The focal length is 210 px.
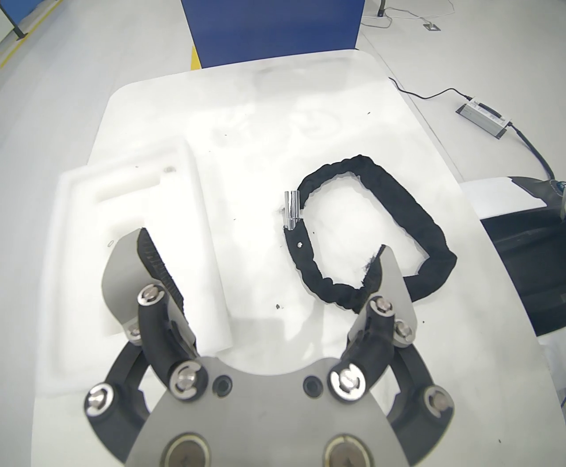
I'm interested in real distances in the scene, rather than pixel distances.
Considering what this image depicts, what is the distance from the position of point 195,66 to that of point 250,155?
5.802 ft

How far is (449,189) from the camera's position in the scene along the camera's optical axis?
30.1cm

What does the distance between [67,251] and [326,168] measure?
0.364 m

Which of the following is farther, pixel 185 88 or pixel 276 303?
pixel 185 88

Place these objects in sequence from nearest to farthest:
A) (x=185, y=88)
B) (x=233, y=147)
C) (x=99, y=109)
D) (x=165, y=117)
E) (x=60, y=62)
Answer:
1. (x=233, y=147)
2. (x=165, y=117)
3. (x=185, y=88)
4. (x=99, y=109)
5. (x=60, y=62)

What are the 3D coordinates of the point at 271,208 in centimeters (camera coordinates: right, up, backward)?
(0.1, 4.1, -30.4)

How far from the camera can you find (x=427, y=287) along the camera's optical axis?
231mm

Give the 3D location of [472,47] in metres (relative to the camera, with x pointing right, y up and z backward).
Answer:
(1.677, 1.571, -1.528)

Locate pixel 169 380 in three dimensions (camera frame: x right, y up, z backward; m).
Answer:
(-0.031, -0.044, -0.062)

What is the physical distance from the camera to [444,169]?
0.316 m

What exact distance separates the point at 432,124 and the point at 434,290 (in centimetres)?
141.8

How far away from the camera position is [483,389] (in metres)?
0.199

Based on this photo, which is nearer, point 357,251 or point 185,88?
point 357,251

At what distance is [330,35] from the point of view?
48.8cm

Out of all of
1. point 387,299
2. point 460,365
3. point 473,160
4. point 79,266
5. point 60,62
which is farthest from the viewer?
point 60,62

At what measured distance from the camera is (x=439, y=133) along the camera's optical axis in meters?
1.155

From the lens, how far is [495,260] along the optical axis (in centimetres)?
25.4

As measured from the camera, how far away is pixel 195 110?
0.407 metres

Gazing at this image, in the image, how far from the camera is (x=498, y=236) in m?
0.574

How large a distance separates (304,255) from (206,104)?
36.8 cm

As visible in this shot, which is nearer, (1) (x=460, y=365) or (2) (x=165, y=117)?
(1) (x=460, y=365)

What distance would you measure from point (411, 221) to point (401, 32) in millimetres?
2369

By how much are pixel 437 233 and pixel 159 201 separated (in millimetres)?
356
